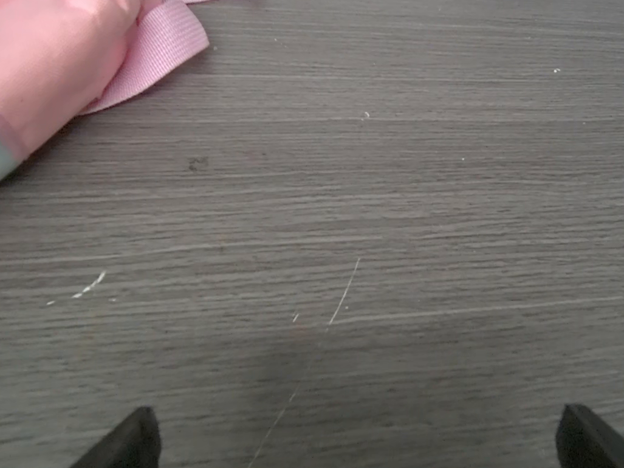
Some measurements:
[request] If you measured straight from the grey wood-grain tabletop at column 298, row 361 to pixel column 457, row 103 with a ruler, what would you get? Use a full sentence.
[reply] The distance of the grey wood-grain tabletop at column 298, row 361 from pixel column 457, row 103 is about 155 millimeters.
[request] I'm trying to figure out if the grey wood-grain tabletop at column 298, row 361 or pixel column 44, row 223 is closer to the camera. Which? Use a full sentence.
[reply] In this photo, of the grey wood-grain tabletop at column 298, row 361 and pixel column 44, row 223, the one closer to the camera is the grey wood-grain tabletop at column 298, row 361.
[request] If I'm looking through this camera, how far away is pixel column 512, row 24? Use a full sentence.
[reply] The camera is separated from pixel column 512, row 24 by 260 millimeters.
